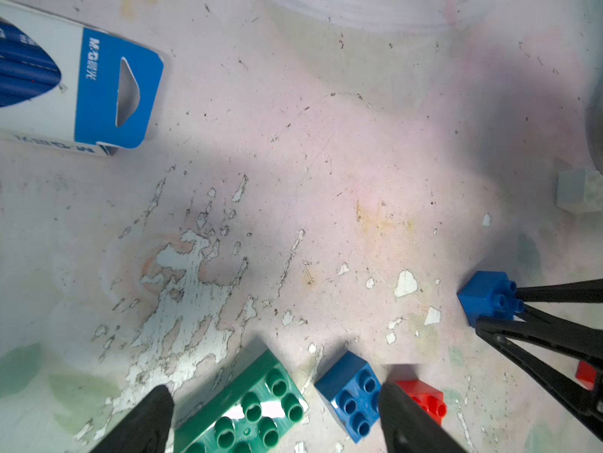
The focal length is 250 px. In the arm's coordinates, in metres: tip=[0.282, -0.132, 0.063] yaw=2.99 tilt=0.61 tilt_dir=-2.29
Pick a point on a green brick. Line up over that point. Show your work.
Green brick: pixel (256, 409)
Going straight down, the gripper lands at: (243, 341)
Gap right in the picture ≈ 0.003 m
Gap up in the picture ≈ -0.026 m
Picture right, in the arm's axes = (cos(yaw), sin(yaw)) = (cos(2.99), sin(2.99)) = (-0.989, 0.151)
Picture up, in the arm's axes = (-sin(yaw), cos(yaw)) = (-0.151, -0.989)
Move = gap right · picture right + gap up · picture up = 0.003 · (-0.989, 0.151) + (-0.026) · (-0.151, -0.989) = (0.001, 0.026) m
New position = tip + move = (0.282, -0.132) + (0.001, 0.026) = (0.283, -0.106) m
Length of the move = √(0.001² + 0.026²) = 0.026 m
Lined up to begin with (within 0.02 m)? 0.026 ≥ 0.02, so no
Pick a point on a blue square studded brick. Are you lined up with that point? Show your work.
Blue square studded brick: pixel (349, 387)
Going straight down, the gripper lands at: (243, 341)
Gap right in the picture ≈ 0.056 m
Gap up in the picture ≈ -0.025 m
Picture right, in the arm's axes = (cos(yaw), sin(yaw)) = (cos(2.99), sin(2.99)) = (-0.989, 0.151)
Picture up, in the arm's axes = (-sin(yaw), cos(yaw)) = (-0.151, -0.989)
Move = gap right · picture right + gap up · picture up = 0.056 · (-0.989, 0.151) + (-0.025) · (-0.151, -0.989) = (-0.052, 0.033) m
New position = tip + move = (0.282, -0.132) + (-0.052, 0.033) = (0.230, -0.099) m
Length of the move = √((-0.052)² + 0.033²) = 0.062 m
Lined up (within 0.02 m)? 0.062 ≥ 0.02, so no
